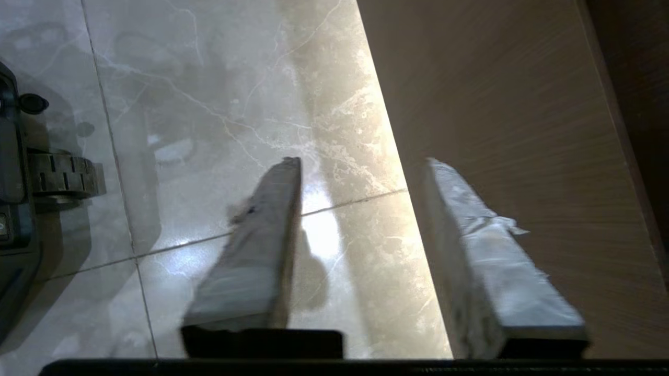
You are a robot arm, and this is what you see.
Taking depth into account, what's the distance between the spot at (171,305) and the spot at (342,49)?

53.4 centimeters

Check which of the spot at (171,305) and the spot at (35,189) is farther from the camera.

the spot at (171,305)

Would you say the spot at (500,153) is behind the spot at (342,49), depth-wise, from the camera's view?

nope

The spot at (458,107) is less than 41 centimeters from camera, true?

yep

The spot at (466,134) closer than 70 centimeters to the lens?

yep

